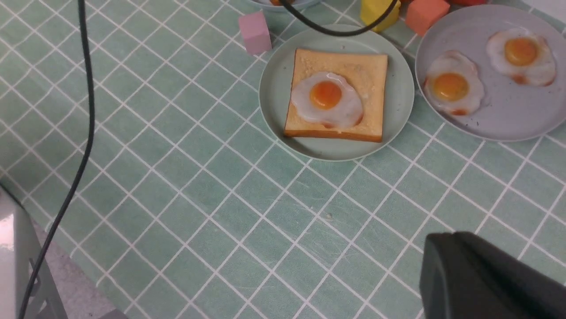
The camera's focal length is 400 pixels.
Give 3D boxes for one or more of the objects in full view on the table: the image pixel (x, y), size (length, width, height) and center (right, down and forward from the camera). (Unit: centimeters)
1. pink block: [254, 30]; [3.9, 3.4, 3.5]; [-3.6, -16.3, 53.4] cm

